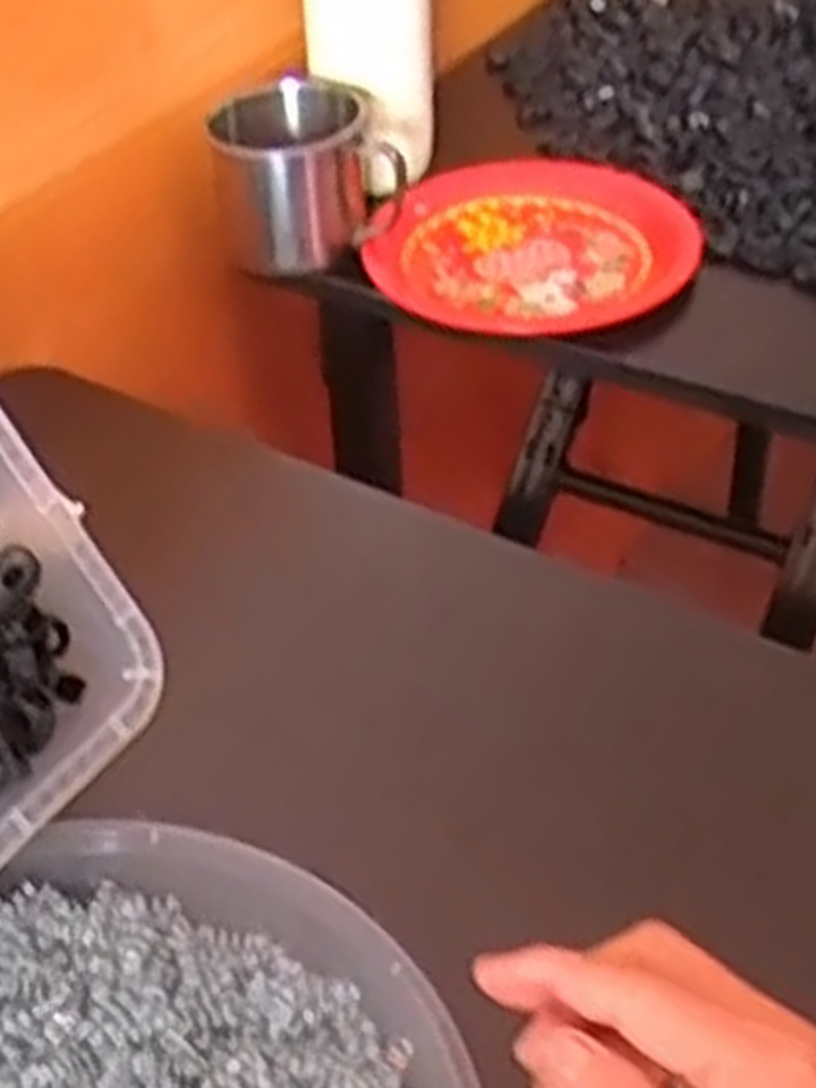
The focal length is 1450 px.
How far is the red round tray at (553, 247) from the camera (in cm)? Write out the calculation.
Edge pixels: (360, 247), (703, 247)
Real span ~ 18.0 cm
Span in pixels = 703 - 360 = 343 px
Depth = focal length * real span / span in pixels = 1450 * 18.0 / 343 = 76.1 cm
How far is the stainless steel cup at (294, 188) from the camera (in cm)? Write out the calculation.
Edge pixels: (303, 75), (303, 276)
Real span ~ 10.6 cm
Span in pixels = 276 - 75 = 201 px
Depth = focal length * real span / span in pixels = 1450 * 10.6 / 201 = 76.5 cm
